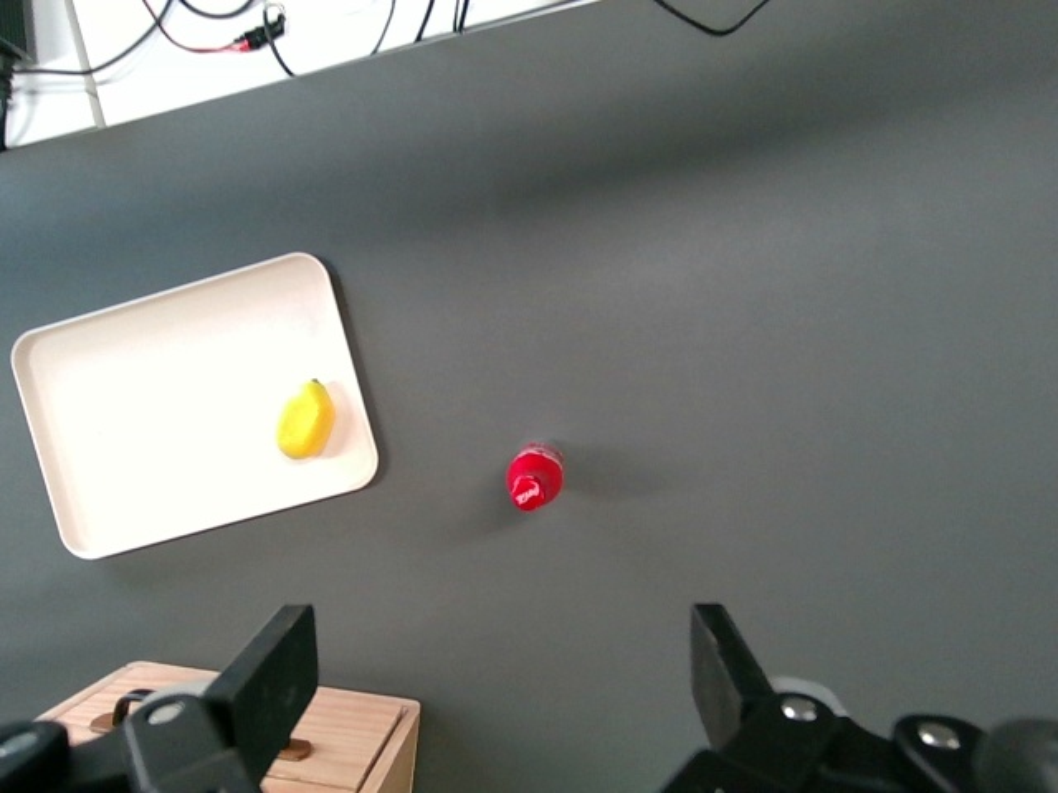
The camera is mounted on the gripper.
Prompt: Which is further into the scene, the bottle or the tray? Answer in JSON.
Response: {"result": "tray"}

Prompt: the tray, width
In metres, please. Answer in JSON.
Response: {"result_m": 0.372}

